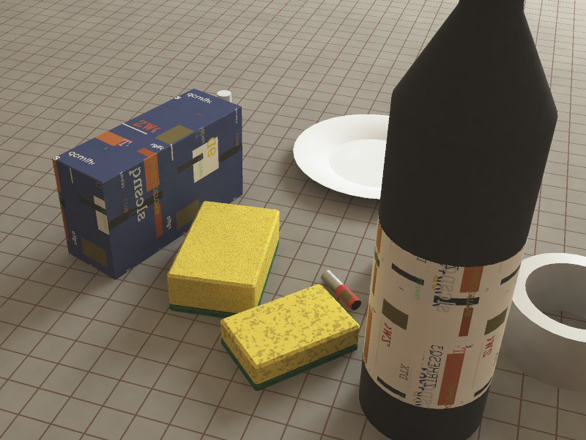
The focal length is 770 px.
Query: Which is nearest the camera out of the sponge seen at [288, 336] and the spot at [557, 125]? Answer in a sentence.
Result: It's the sponge seen at [288, 336].
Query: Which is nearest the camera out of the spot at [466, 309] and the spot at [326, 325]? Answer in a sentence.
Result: It's the spot at [466, 309].
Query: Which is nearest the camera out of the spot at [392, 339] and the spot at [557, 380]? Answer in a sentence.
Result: It's the spot at [392, 339].
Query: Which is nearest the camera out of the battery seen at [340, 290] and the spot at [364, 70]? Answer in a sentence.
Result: It's the battery seen at [340, 290].
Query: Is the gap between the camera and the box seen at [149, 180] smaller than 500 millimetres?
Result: No.
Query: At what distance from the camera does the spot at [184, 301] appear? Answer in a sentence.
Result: Its depth is about 609 millimetres.
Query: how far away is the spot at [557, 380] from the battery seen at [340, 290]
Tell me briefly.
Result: approx 178 millimetres
